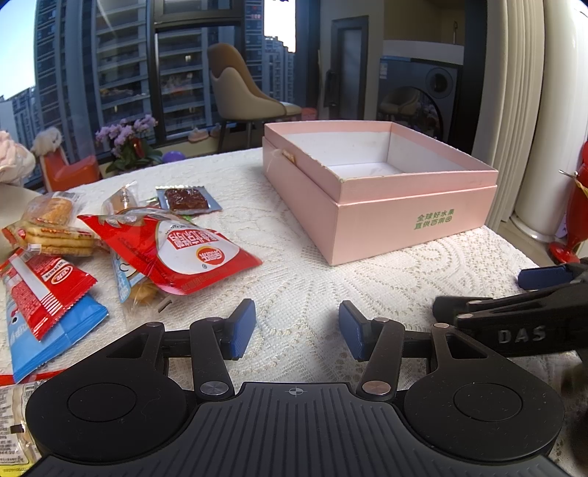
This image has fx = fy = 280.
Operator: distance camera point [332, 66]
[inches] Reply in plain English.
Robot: The depth is 76.0 inches.
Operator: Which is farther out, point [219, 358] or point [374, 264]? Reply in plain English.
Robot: Point [374, 264] is more distant.
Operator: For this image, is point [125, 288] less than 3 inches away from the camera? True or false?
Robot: false
